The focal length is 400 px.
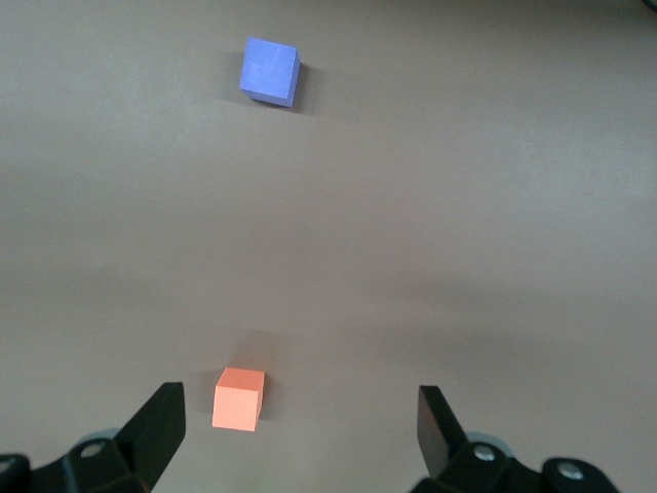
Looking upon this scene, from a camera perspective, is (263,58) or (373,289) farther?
(373,289)

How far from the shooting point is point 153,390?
0.609 meters

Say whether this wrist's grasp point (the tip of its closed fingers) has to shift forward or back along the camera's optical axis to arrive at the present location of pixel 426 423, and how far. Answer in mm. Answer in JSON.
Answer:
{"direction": "back", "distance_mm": 27}

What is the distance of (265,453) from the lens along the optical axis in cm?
63.1

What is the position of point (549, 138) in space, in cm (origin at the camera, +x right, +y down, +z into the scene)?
(30.5, -15.4, 55.0)

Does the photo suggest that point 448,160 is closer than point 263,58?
No

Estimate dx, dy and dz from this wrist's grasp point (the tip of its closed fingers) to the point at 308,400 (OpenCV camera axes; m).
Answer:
(-0.024, 0.176, 0.451)

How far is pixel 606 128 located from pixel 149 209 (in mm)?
651

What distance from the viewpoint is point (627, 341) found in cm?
60.5

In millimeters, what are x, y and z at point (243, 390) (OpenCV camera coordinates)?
(-121, 198, 550)

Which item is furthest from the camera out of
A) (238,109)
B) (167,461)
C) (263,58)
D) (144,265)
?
(144,265)

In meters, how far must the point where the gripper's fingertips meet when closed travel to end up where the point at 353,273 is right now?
0.419

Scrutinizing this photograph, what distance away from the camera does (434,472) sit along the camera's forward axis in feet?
0.434

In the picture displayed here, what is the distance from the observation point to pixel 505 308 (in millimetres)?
593

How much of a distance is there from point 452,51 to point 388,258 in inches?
11.53

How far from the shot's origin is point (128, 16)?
0.515 m

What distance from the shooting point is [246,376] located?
0.590 meters

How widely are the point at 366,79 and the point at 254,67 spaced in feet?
0.501

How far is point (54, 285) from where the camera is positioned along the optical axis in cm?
57.7

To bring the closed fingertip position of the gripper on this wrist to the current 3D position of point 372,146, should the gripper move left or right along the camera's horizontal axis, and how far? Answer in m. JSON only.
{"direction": "right", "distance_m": 0.067}

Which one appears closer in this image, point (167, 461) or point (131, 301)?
point (167, 461)

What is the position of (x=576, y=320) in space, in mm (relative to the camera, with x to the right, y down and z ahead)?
(372, 111, 598)

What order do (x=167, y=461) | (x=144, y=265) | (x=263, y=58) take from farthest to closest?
(x=144, y=265) > (x=263, y=58) > (x=167, y=461)

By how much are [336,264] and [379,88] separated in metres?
0.249

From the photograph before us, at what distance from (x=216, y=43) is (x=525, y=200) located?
47.7cm

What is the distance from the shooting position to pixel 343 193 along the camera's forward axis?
560mm

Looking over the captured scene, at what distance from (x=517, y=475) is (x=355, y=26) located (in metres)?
0.548
